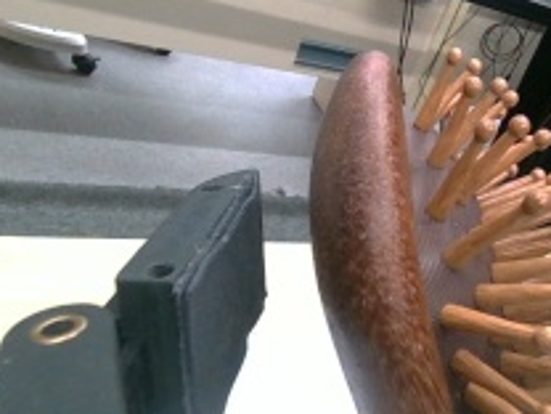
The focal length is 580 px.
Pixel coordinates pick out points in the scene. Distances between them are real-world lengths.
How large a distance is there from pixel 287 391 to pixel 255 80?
1.860 m

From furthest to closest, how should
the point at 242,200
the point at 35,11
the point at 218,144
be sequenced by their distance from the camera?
1. the point at 218,144
2. the point at 35,11
3. the point at 242,200

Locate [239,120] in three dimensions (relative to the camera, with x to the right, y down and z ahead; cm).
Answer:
(-10.4, -26.8, 182.0)

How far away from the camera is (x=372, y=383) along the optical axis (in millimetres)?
70

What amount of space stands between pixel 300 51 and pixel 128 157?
1.642 ft

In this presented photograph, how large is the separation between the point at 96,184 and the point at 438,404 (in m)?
1.386

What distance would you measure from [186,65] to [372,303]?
202.8cm

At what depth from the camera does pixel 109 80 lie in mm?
1778

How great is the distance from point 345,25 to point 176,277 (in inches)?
54.23

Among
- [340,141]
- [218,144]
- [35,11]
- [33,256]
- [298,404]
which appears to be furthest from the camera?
[218,144]

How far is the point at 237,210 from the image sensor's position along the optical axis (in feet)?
0.292

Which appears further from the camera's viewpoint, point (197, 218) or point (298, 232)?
point (298, 232)

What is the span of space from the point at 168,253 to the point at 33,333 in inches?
0.67

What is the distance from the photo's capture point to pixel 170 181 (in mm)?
1472

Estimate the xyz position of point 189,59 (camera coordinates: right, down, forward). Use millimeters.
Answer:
(-291, -513, 2059)

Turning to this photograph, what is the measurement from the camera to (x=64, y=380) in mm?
61

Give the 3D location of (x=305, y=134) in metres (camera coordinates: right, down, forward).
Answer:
(0.103, -0.237, 1.870)

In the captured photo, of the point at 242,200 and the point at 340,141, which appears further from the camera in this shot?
the point at 242,200

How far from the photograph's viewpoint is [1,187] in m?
1.314

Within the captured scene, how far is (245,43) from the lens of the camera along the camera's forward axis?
1351 millimetres

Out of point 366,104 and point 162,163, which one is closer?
point 366,104

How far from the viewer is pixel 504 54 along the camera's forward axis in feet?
4.937

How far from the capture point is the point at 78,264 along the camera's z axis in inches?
13.81
